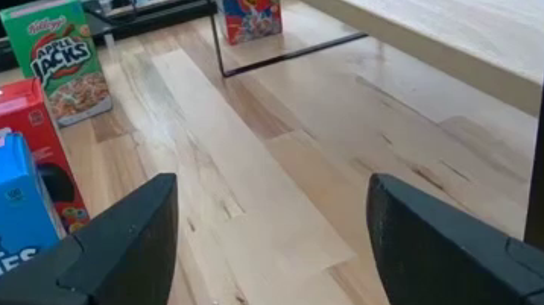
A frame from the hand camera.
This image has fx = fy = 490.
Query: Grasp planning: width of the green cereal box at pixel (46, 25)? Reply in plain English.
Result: The green cereal box at pixel (46, 25): about 2.8 inches.
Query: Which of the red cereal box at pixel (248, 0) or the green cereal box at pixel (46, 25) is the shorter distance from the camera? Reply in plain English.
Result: The closer one is the green cereal box.
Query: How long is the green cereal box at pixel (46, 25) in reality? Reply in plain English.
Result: Somewhere around 4.8 inches.
